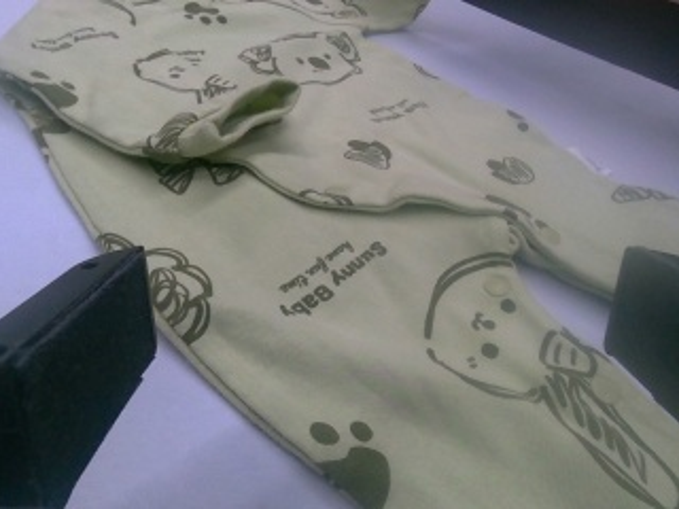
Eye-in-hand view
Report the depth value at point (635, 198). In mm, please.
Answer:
approx. 248 mm
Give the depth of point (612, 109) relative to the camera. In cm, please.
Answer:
approx. 35.3 cm
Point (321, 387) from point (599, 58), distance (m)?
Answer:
approx. 0.481 m
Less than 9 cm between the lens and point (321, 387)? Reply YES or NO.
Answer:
NO
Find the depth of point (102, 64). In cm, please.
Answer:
approx. 23.8 cm
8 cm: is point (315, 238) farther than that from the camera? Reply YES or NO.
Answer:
YES
